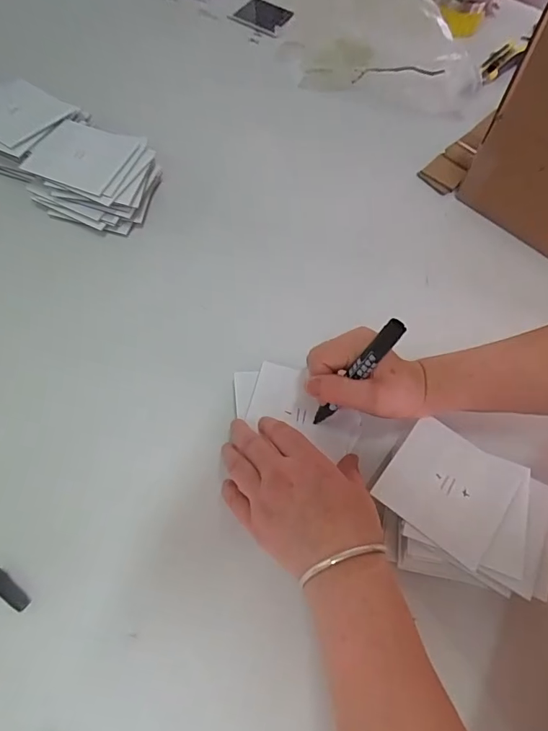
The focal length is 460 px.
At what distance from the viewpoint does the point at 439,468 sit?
1.200 ft

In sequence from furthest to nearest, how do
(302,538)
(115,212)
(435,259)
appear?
1. (435,259)
2. (115,212)
3. (302,538)

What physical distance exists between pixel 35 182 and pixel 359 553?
18.64 inches

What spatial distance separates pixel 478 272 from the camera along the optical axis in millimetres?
553

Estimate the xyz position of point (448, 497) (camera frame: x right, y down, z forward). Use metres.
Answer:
(0.134, 0.102, 0.355)

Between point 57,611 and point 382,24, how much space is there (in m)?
0.747

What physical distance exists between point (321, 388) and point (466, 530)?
15.1 cm

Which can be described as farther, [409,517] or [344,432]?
[344,432]

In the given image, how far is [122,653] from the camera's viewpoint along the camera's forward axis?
0.325m

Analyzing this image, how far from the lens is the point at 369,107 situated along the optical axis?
680 mm

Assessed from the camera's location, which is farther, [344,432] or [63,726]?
[344,432]

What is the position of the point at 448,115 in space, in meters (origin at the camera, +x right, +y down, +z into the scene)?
(0.256, -0.366, 0.675)

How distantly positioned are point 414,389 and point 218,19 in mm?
735

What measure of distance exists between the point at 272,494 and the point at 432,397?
15.2 centimetres

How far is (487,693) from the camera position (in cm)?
32.9

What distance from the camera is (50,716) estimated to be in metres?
0.302

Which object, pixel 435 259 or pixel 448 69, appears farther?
pixel 448 69

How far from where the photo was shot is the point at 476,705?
0.323 meters

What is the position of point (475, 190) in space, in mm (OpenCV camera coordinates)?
(243, -211, 555)

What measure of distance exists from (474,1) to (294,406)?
74.5 cm

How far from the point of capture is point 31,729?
0.297m

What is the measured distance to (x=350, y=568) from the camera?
27.2 centimetres

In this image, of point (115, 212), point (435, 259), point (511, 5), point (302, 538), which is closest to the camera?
point (302, 538)
